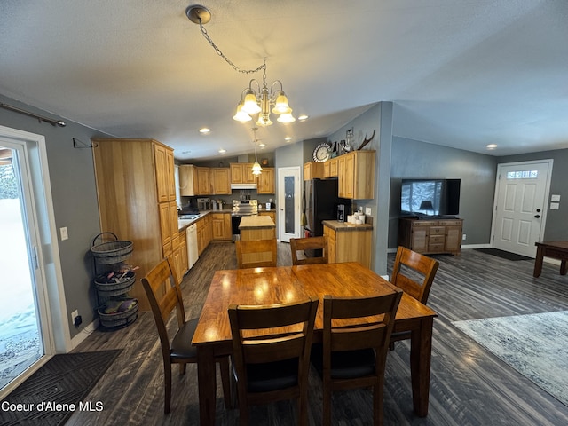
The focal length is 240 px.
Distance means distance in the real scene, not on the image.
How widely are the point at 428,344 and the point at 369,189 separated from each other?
102 inches

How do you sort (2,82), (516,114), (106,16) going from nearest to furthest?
1. (106,16)
2. (2,82)
3. (516,114)

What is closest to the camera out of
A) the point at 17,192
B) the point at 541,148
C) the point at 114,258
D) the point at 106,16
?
the point at 106,16

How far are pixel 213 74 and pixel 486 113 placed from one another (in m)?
3.76

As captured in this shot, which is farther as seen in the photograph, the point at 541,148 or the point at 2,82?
the point at 541,148

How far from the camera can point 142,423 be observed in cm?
160

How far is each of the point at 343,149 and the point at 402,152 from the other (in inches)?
67.2

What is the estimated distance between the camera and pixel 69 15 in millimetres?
1120

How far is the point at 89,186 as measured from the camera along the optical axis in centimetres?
265

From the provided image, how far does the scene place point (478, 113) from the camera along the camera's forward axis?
3.43 meters

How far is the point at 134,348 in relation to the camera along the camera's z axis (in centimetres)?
236

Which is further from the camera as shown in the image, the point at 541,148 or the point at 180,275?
the point at 541,148

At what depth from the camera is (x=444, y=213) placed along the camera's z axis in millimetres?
5305

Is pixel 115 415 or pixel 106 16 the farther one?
pixel 115 415

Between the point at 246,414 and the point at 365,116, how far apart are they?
413 cm

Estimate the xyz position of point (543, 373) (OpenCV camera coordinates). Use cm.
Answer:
(217, 134, 200)

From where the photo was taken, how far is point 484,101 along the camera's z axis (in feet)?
9.99

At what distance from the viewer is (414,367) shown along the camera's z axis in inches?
63.5

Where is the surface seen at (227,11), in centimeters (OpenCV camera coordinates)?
(-30, -109, 129)

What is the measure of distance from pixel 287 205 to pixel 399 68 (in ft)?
14.9

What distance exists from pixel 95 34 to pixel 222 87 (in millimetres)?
1078

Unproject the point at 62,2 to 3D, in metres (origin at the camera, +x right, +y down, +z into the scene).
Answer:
(-0.97, -0.92, 1.04)

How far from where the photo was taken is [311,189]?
15.9ft
